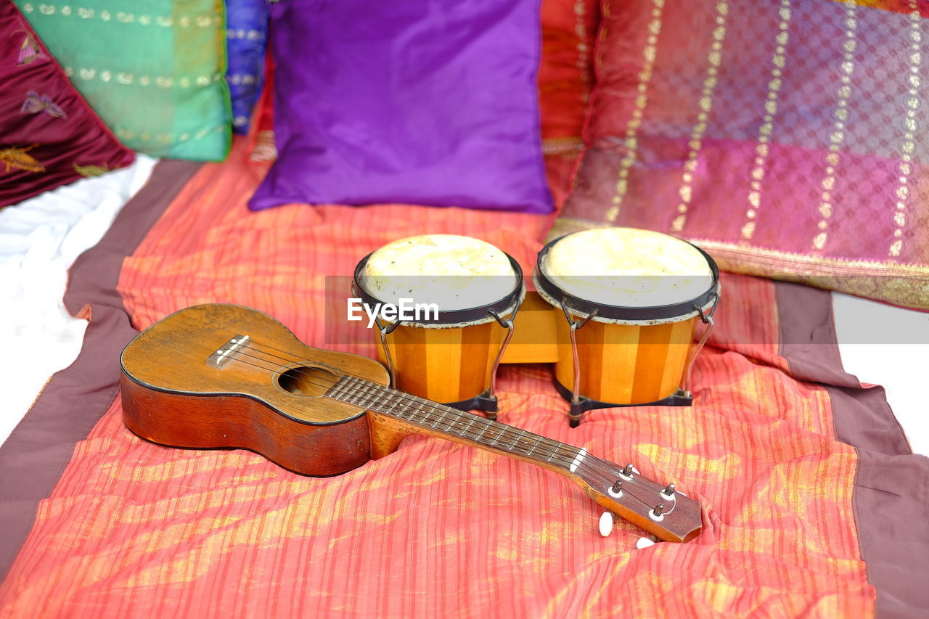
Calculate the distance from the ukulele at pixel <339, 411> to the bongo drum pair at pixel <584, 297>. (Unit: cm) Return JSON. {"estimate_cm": 24.1}
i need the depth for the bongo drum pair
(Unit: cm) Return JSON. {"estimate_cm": 111.6}
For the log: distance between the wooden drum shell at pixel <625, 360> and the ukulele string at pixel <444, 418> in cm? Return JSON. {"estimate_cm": 18.1}
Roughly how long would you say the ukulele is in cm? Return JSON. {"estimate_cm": 52.6}
